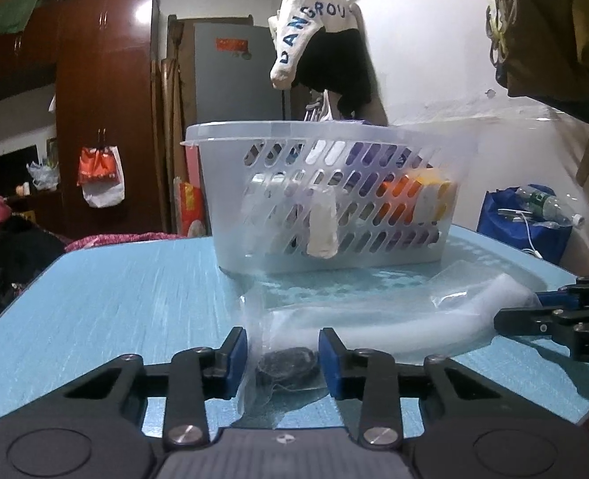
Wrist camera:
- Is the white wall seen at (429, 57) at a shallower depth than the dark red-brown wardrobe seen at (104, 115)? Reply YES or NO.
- YES.
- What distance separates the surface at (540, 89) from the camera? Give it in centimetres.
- Around 45.2 centimetres.
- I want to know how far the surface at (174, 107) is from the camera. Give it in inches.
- Around 96.2 inches.
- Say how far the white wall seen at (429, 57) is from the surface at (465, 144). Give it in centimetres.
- Around 96.5 centimetres.
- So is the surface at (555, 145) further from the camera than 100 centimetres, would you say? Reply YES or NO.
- NO.
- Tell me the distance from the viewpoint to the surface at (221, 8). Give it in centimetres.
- Around 244.2 centimetres.
